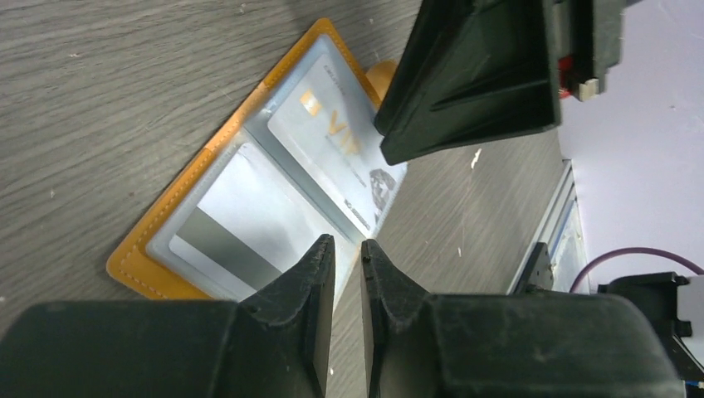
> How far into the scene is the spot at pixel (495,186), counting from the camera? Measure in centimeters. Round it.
I'd estimate 37 centimeters.
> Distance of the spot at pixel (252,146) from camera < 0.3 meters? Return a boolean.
True
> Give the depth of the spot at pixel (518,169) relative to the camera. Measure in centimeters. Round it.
It's roughly 41 centimeters from the lens.
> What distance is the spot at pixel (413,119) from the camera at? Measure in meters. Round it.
Depth: 0.16 meters.
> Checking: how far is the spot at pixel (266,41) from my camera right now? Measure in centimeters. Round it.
17 centimeters.
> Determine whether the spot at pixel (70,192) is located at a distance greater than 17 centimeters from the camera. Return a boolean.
False
